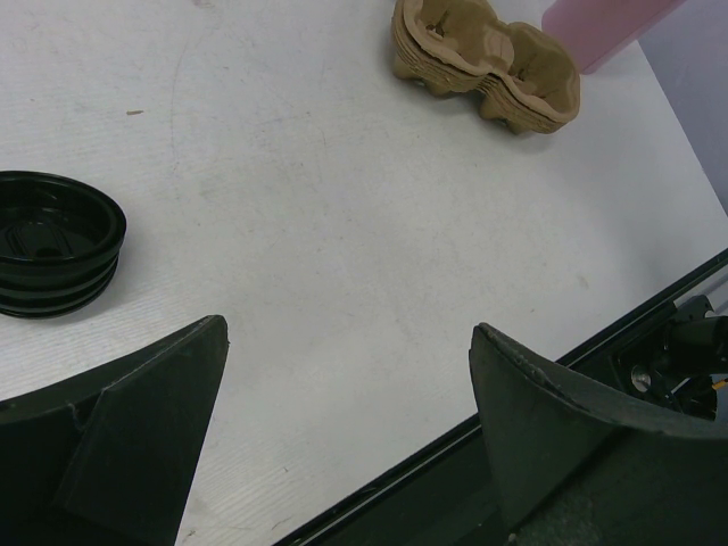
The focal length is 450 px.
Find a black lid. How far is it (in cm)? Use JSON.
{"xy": [61, 228], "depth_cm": 28.9}
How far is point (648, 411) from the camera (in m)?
0.078
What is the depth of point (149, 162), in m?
0.349
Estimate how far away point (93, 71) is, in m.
0.348
